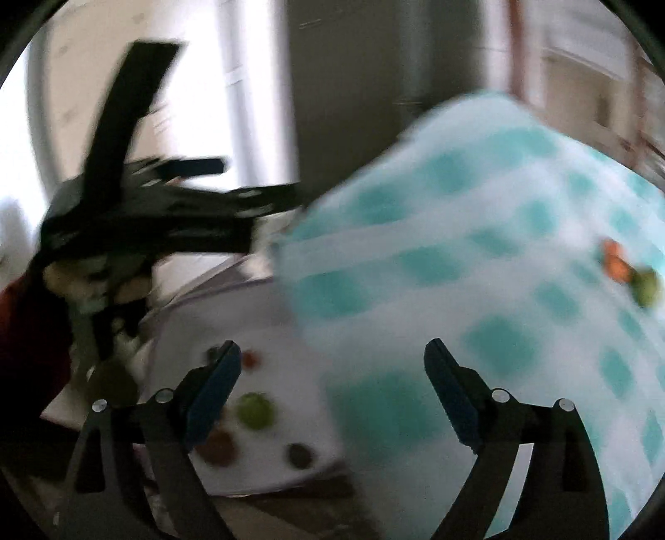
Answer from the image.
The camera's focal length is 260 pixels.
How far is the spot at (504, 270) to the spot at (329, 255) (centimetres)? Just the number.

19.9

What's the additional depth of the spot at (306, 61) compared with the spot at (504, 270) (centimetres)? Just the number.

44.5

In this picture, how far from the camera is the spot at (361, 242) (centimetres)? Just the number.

28.7

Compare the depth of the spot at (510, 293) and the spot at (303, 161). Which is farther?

spot at (303, 161)

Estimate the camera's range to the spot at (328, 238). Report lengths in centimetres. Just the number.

29.4

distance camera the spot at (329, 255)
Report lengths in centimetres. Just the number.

27.3

